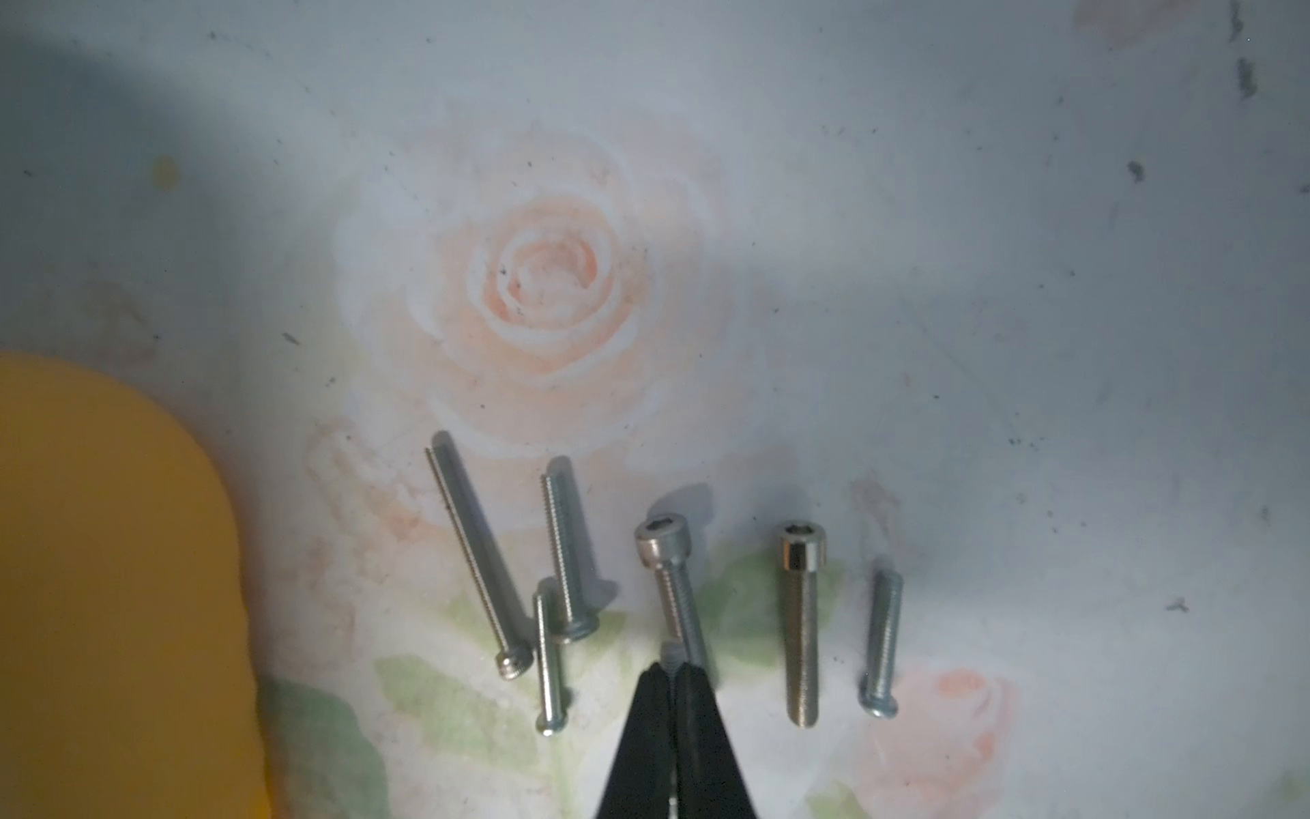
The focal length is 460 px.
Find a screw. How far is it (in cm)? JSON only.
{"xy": [802, 541], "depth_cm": 11.1}
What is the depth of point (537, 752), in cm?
12.2
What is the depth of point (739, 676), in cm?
12.2
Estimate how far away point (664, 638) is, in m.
0.120
